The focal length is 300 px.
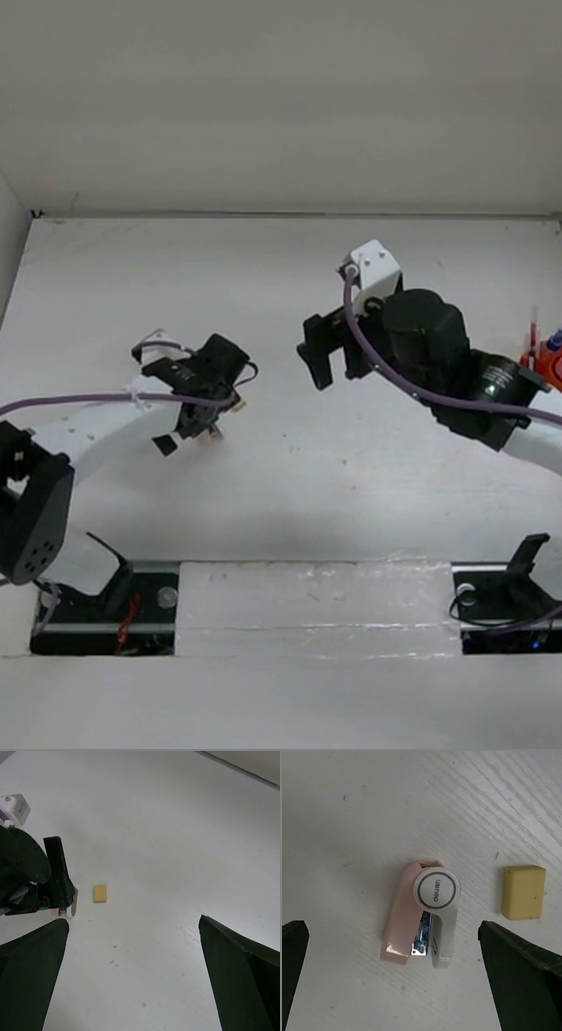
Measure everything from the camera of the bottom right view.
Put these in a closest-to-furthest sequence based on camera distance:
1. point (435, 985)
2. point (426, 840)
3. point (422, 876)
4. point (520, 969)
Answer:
point (520, 969) < point (422, 876) < point (426, 840) < point (435, 985)

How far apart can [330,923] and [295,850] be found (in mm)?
49

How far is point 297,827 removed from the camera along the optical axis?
164 millimetres

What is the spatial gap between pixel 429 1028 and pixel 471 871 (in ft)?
0.389

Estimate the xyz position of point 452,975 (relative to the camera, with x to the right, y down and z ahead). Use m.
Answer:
(0.021, 0.058, 0.205)

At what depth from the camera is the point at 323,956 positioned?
7.39 inches

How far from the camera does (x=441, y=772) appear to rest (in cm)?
16.7

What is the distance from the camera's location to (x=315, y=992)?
194 mm

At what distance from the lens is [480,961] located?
20.5cm

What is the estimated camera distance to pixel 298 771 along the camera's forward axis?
156 millimetres

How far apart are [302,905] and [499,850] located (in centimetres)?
12.6

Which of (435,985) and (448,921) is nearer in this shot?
(448,921)

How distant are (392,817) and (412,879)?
3.9 centimetres

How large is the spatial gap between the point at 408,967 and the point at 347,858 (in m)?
0.083

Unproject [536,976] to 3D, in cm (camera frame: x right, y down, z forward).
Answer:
(3.4, 2.6, 9.0)

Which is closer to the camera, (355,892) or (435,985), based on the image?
(355,892)

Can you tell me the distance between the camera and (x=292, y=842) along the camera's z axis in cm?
16.6

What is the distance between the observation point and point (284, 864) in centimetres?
16.8

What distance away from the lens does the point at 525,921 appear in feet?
0.661

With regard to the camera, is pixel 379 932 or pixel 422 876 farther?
pixel 379 932

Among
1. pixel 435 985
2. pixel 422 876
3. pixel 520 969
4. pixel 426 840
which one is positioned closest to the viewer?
pixel 520 969

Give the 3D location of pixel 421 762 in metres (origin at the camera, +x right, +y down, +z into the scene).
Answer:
(-0.001, -0.071, 0.164)

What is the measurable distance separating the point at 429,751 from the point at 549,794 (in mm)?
76
